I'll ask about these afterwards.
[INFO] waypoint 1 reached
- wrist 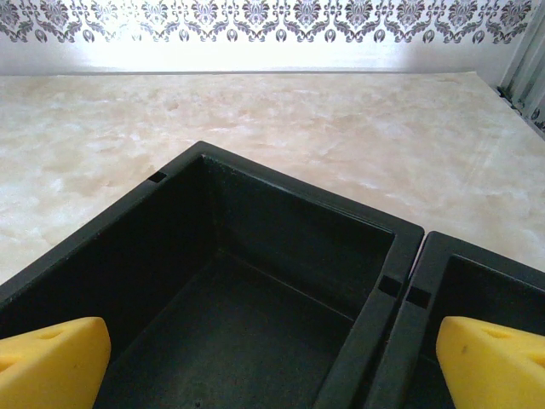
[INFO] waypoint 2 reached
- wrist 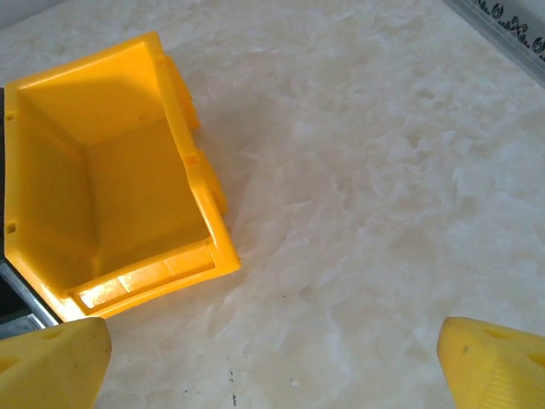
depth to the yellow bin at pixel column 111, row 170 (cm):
30
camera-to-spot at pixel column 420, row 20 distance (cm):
32
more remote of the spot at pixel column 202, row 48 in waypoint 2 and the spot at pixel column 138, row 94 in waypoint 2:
spot at pixel column 202, row 48 in waypoint 2
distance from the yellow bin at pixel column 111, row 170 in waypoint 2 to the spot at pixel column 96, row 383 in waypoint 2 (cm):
24
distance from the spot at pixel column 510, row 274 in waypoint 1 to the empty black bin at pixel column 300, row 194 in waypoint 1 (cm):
9
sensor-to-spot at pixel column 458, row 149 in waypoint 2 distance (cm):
26
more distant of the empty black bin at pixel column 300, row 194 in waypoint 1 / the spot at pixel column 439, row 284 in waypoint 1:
empty black bin at pixel column 300, row 194 in waypoint 1
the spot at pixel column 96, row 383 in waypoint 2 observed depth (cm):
9
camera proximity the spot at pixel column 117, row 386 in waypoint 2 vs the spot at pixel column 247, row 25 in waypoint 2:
spot at pixel column 117, row 386 in waypoint 2
